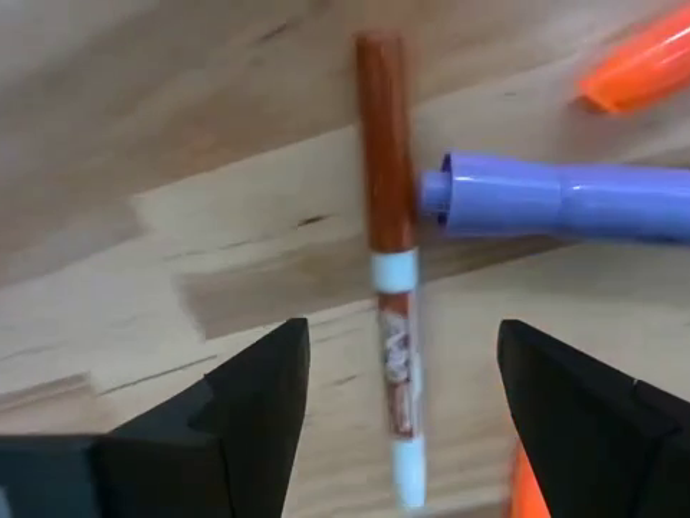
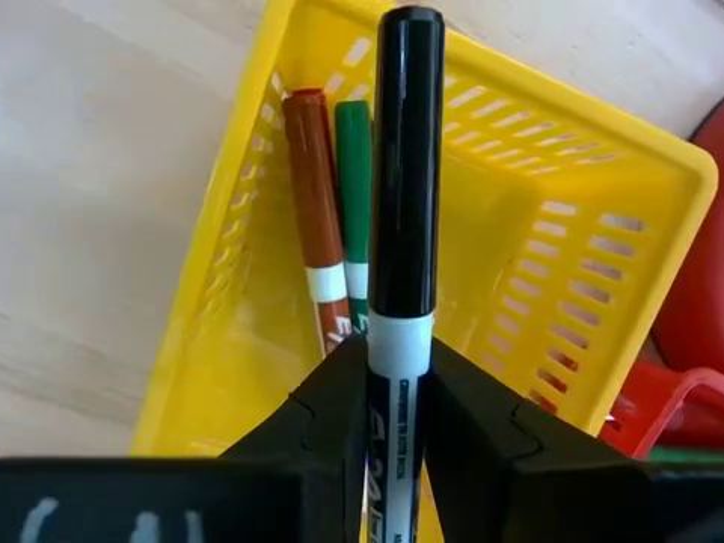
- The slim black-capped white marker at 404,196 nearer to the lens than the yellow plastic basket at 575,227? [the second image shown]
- yes
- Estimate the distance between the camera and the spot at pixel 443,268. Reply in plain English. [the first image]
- The z-distance from the camera to the spot at pixel 443,268 is 4.8 inches.
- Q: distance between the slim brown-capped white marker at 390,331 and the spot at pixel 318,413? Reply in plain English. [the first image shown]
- Between the slim brown-capped white marker at 390,331 and the spot at pixel 318,413, the distance is 1.7 inches.
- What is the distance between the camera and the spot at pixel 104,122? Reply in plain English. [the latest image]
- Looking through the camera, the spot at pixel 104,122 is about 5.5 inches away.
